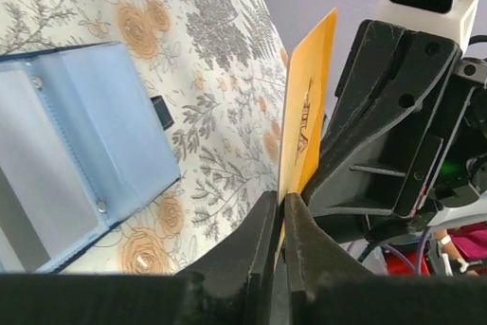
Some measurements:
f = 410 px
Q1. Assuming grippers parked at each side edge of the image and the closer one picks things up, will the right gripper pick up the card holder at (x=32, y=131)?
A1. No

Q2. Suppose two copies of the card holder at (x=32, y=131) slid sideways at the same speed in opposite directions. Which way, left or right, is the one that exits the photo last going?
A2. Right

